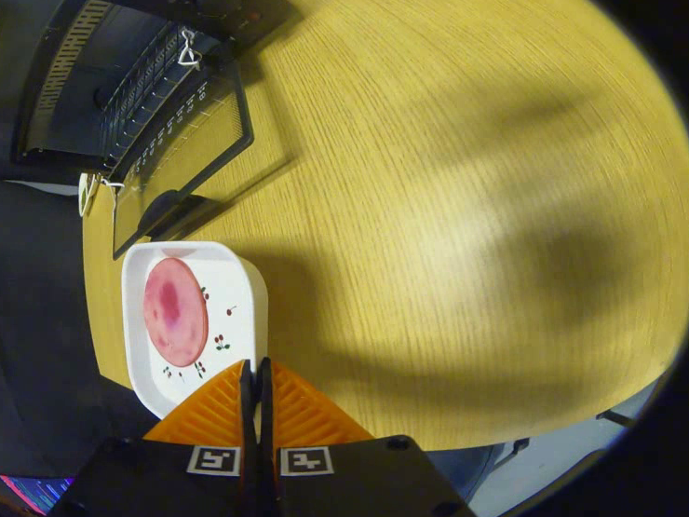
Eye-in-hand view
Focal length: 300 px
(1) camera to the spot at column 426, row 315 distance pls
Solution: 14.3 cm
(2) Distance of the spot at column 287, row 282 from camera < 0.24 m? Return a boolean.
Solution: true
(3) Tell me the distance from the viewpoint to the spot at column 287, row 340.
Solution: 18.7 cm
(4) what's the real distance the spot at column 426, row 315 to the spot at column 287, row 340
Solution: 9.3 cm
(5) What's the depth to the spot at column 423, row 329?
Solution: 14.4 cm
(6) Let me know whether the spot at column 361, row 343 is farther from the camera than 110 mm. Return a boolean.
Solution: true
